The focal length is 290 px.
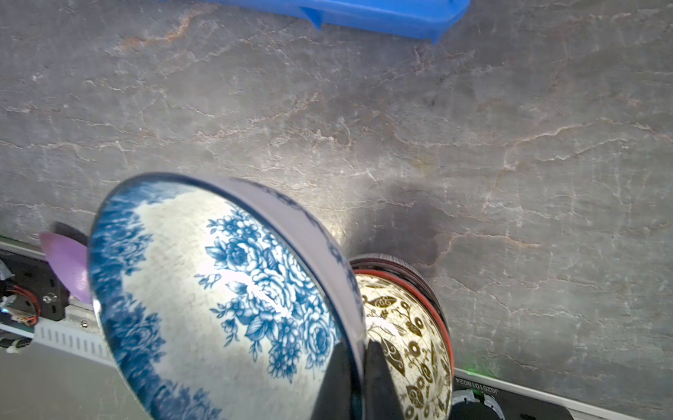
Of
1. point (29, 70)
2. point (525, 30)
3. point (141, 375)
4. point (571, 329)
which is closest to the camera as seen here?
point (141, 375)

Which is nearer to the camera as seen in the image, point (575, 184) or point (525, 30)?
point (525, 30)

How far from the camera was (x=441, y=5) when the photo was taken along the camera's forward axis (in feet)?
0.485

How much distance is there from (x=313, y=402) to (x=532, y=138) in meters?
0.251

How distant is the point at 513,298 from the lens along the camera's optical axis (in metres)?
0.280

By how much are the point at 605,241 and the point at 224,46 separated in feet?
1.281

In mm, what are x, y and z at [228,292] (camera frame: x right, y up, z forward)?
(-54, -39, 155)

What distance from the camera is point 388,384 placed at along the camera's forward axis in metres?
0.074

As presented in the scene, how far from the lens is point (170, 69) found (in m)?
0.297

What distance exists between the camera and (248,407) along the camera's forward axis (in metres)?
0.140

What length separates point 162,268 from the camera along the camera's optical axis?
143 mm

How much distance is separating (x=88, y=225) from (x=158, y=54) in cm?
21.4

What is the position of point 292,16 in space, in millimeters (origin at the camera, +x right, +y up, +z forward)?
(-39, 164, 257)

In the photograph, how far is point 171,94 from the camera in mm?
304

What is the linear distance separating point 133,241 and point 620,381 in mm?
421

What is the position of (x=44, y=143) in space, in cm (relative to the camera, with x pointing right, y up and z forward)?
(-33.4, 7.3, 35.4)

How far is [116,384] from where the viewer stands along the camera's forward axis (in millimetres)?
426

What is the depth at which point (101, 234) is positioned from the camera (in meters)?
0.127

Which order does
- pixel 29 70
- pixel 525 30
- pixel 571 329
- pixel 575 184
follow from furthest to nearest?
pixel 29 70
pixel 571 329
pixel 575 184
pixel 525 30

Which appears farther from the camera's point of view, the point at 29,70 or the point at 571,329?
the point at 29,70

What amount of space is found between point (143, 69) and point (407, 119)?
10.69 inches

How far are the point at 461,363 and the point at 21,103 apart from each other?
55.6 cm

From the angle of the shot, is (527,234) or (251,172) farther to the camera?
(251,172)
